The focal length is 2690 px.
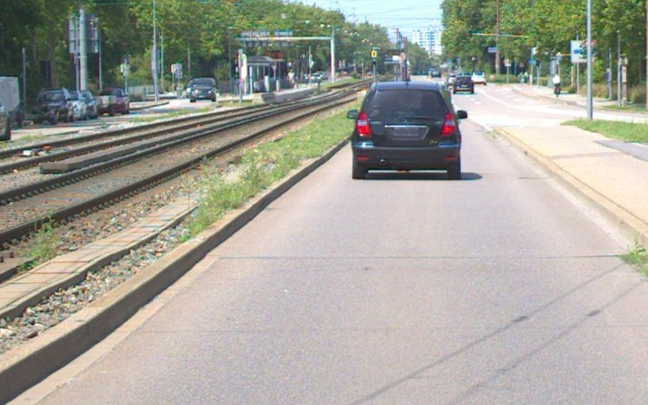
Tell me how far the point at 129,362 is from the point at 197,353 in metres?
0.62

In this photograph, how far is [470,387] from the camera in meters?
13.9

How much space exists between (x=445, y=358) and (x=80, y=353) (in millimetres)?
2058

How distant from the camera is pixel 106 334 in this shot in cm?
1625

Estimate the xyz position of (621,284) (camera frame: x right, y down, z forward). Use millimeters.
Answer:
(2305, 632, 20808)

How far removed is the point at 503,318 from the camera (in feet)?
58.7

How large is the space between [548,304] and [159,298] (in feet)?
9.00

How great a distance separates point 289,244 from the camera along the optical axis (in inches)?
1002

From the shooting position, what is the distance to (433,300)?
1952cm

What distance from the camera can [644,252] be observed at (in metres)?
23.7

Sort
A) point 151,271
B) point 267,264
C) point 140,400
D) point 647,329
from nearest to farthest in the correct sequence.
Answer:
point 140,400 < point 647,329 < point 151,271 < point 267,264

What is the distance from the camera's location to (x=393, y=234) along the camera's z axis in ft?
88.0

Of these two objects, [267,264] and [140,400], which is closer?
[140,400]

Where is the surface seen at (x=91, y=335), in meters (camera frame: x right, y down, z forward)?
(-1.33, 0.75, 15.49)

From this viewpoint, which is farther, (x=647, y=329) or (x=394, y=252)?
(x=394, y=252)

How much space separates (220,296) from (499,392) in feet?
20.3

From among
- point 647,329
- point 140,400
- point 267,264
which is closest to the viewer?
point 140,400

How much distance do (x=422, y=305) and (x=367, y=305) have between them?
1.28 feet

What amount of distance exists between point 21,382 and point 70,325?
283cm

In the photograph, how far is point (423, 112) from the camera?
41.9 meters

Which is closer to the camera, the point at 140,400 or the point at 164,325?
the point at 140,400

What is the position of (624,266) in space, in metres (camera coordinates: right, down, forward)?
(2.53, 0.54, 22.67)

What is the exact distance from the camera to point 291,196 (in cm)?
3444
